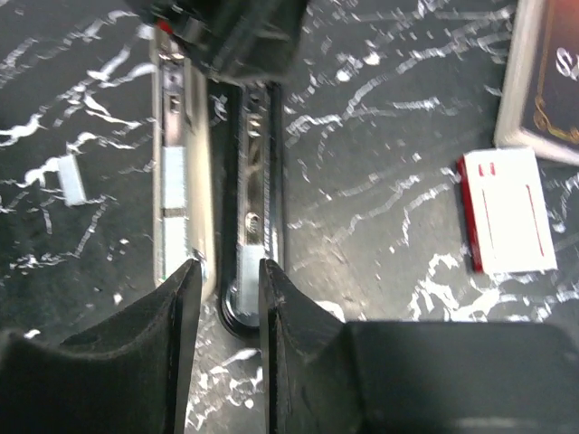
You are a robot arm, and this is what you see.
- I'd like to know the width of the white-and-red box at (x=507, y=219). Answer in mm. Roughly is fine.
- 42 millimeters
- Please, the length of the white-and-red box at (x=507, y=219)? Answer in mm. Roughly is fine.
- 70 millimeters
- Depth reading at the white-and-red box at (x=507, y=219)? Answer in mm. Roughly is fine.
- 217 millimeters
